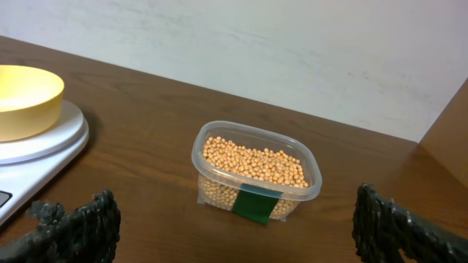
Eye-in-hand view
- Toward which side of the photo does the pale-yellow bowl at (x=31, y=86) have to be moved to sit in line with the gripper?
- Right.
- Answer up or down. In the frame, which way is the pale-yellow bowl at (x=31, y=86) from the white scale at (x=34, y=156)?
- Up.
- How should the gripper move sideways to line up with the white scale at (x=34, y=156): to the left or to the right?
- Left.
